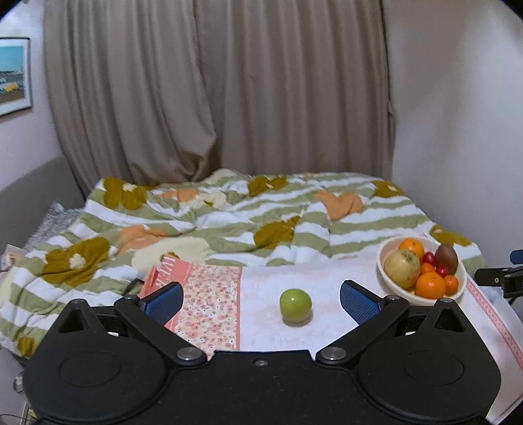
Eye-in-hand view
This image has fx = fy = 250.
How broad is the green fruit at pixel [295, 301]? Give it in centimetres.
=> 4.8
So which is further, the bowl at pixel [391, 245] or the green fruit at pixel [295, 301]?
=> bowl
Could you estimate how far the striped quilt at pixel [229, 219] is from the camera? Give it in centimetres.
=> 97.9
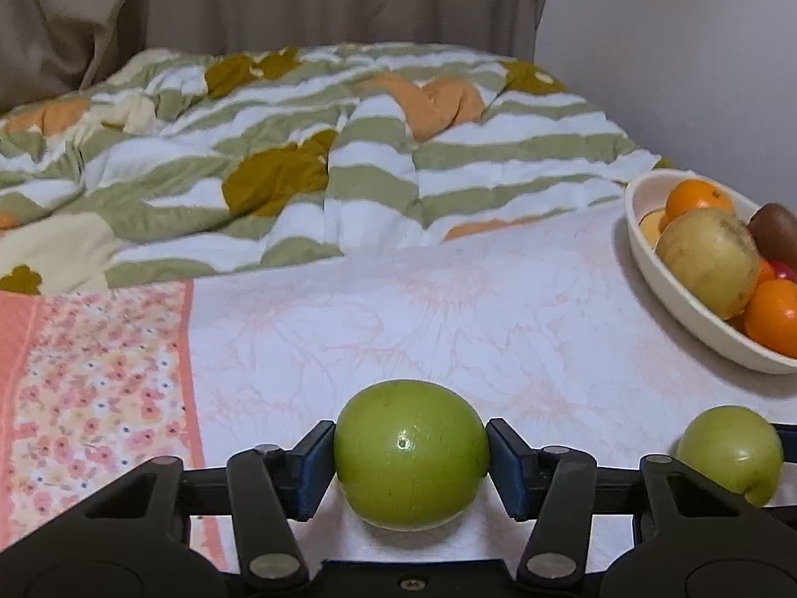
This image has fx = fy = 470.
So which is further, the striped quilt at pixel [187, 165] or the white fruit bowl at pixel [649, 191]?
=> striped quilt
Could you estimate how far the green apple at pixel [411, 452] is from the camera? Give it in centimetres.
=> 12.8
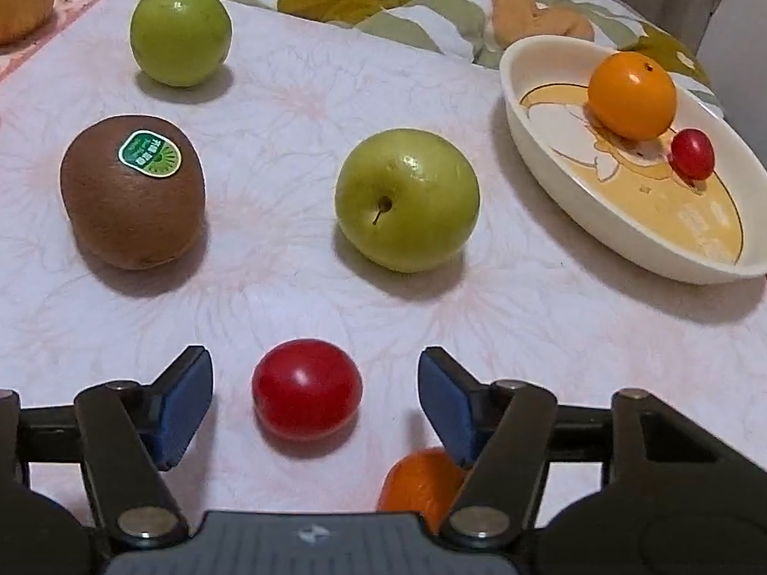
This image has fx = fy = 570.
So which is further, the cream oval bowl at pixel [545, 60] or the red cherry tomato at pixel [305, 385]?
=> cream oval bowl
